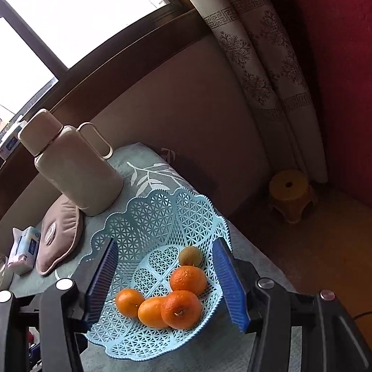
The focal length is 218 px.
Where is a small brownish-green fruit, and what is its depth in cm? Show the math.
Pixel: (191, 256)
Endpoints: (178, 255), (203, 257)
Apparent span = √((203 − 178)² + (257 − 255)²) = 25 px
Actual span ≈ 2.9 cm
Depth = focal length × actual span ÷ apparent span = 218 × 2.9 ÷ 25 = 25.3 cm
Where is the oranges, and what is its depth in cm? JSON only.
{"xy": [180, 308], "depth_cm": 17.1}
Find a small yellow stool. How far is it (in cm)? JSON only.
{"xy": [291, 193], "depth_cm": 84.0}
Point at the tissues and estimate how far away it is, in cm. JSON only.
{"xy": [24, 250], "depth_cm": 48.1}
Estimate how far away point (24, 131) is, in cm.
34.8
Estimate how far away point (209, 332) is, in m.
0.179
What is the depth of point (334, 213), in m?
0.756
